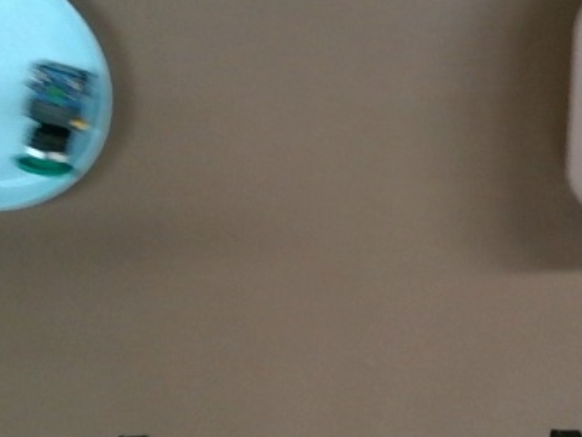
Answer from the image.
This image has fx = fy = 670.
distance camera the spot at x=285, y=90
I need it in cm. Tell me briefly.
Roughly 52cm.

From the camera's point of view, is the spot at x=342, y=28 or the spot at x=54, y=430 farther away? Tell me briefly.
The spot at x=54, y=430 lies farther out.

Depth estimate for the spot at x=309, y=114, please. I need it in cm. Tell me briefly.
That's 53cm.

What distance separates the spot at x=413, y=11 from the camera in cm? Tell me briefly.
Looks like 50cm.

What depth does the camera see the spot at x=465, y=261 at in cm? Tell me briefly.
It's 56cm away.

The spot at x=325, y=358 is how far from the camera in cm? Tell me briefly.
Depth: 60cm.

